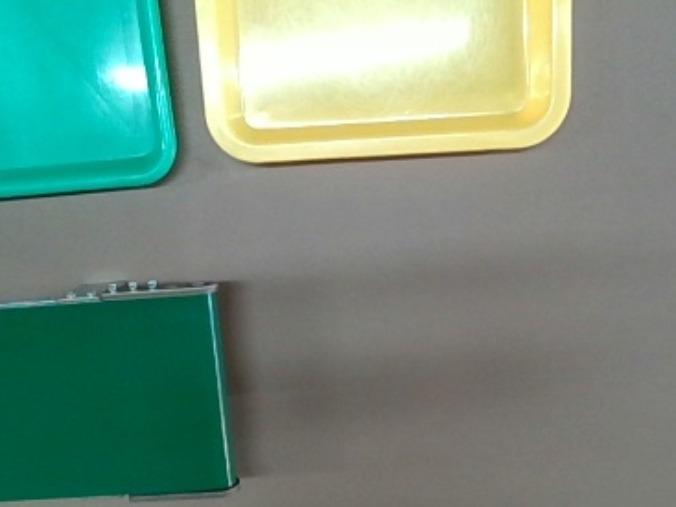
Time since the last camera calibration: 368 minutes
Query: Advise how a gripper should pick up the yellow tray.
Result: Grip it by its raised rim and keep it level while lifting.
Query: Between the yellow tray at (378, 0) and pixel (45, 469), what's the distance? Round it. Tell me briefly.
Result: Looks like 43cm.
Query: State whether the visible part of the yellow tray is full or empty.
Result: It's empty.
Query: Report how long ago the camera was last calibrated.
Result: The camera was last calibrated 368 minutes ago.
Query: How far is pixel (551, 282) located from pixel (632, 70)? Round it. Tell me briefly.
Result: That's roughly 17cm.
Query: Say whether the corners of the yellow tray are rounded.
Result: Yes, the yellow tray's visible corners are rounded.
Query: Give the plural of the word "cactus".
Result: The plural of "cactus" is "cacti" or "cactuses".
